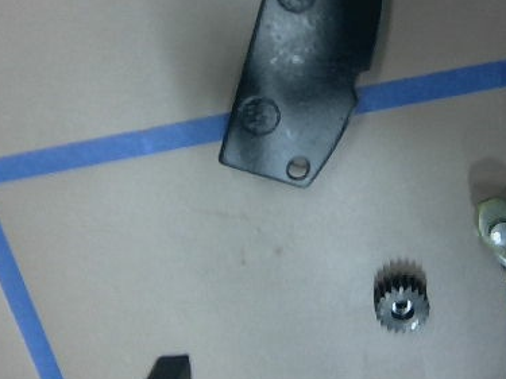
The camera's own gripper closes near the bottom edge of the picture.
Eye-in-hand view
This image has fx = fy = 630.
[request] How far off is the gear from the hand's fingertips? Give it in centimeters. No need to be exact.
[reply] ~9 centimetres.
